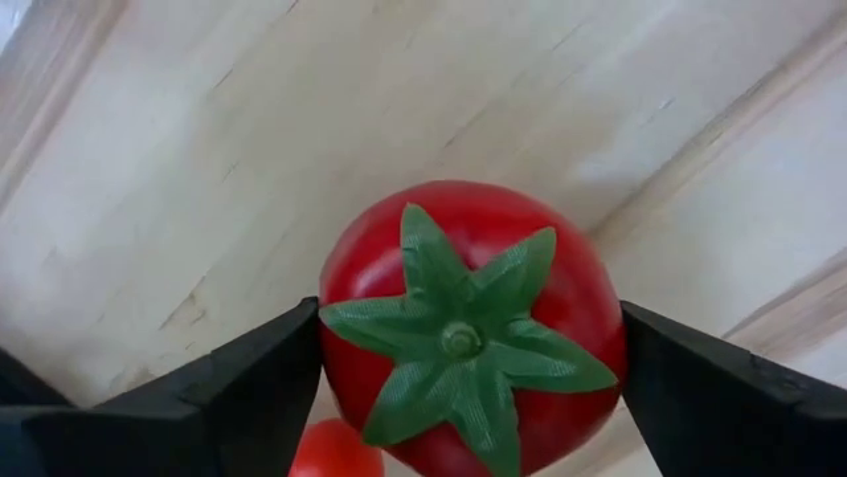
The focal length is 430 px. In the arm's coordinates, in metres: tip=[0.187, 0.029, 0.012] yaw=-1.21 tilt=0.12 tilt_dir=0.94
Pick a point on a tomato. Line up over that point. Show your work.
Tomato: at (473, 325)
Where the gripper would land: (466, 317)
Gap right in the picture ≈ 0.000 m
Gap up in the picture ≈ 0.013 m
Picture right, in the arm's axes = (cos(yaw), sin(yaw)) = (cos(-1.21), sin(-1.21)) = (0.353, -0.936)
Picture up, in the arm's axes = (-sin(yaw), cos(yaw)) = (0.936, 0.353)
Move = gap right × picture right + gap up × picture up = 0.000 × (0.353, -0.936) + 0.013 × (0.936, 0.353) = (0.012, 0.005) m
Goal = tip + move = (0.187, 0.029) + (0.012, 0.005) = (0.199, 0.034) m
Distance to move = √(0.012² + 0.005²) = 0.013 m
Lined up already (within 0.02 m)? 0.013 < 0.02, so yes
